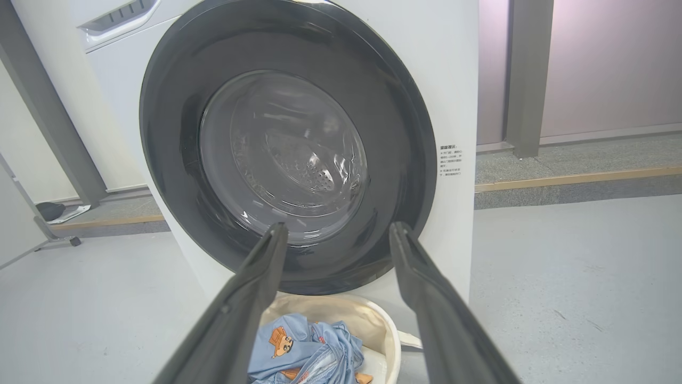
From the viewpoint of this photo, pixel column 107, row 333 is 0.794 meters away.
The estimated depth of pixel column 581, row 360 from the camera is 0.499 meters.
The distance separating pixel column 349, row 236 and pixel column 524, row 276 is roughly 0.596 meters.
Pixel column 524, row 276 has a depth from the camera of 0.728 meters.
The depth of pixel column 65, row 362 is 0.710 meters.
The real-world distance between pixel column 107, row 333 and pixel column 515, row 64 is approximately 1.841 meters.
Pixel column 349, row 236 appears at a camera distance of 0.454 meters.
